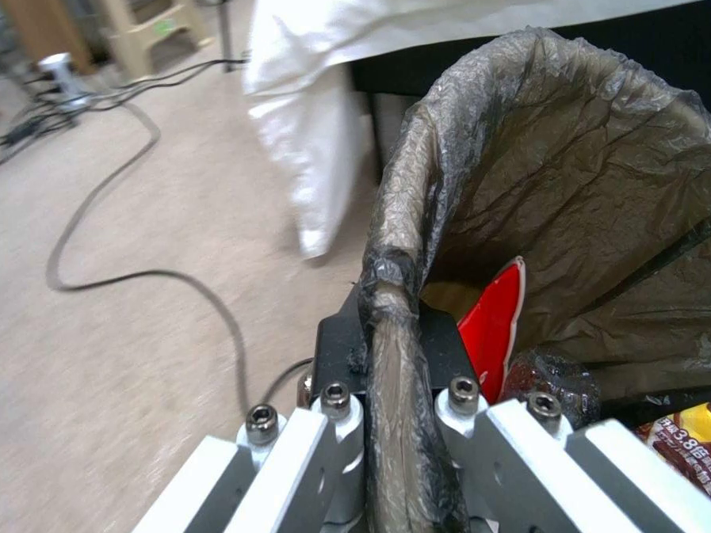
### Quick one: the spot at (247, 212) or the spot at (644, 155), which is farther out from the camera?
the spot at (247, 212)

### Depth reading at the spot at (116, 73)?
174.7 centimetres

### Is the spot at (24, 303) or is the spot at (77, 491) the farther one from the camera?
the spot at (24, 303)

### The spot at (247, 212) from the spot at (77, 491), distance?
52.2 centimetres

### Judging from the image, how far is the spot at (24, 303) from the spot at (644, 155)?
117.1 centimetres

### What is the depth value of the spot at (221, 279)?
80.2 centimetres

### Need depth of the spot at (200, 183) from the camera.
104.4 centimetres

